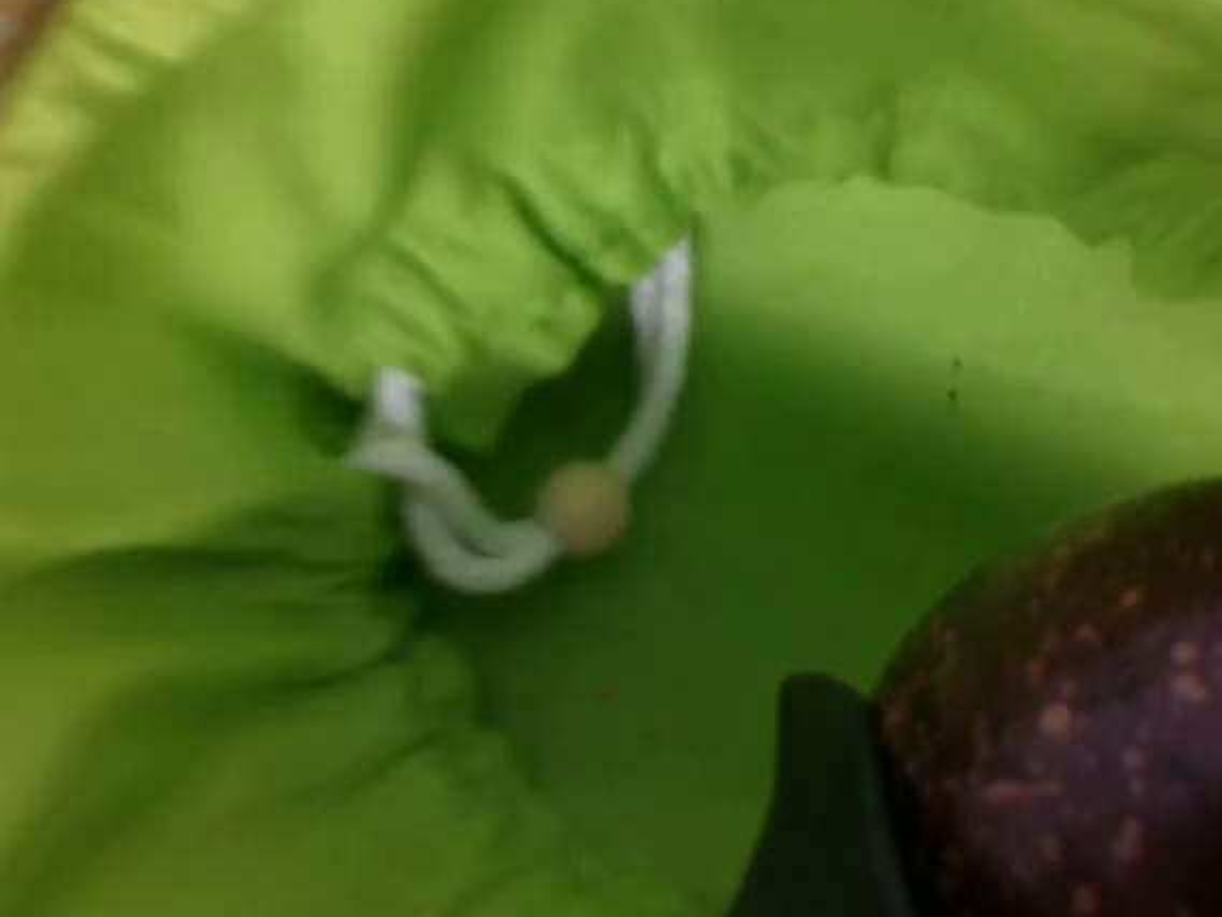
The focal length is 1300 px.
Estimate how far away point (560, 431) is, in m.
0.214
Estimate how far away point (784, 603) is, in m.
0.209
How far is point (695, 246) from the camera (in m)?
0.210
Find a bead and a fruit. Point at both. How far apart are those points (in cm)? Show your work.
Bead: at (575, 511), depth ≈ 20.2 cm
Fruit: at (1139, 702), depth ≈ 10.0 cm
Offset in the image plane ≈ 5.2 cm
Depth offset = 20.2 − 10.0 = 10.2 cm
Total distance = √(offset in the image plane² + depth offset²) = √(5.2² + 10.2²) = 11.4 cm
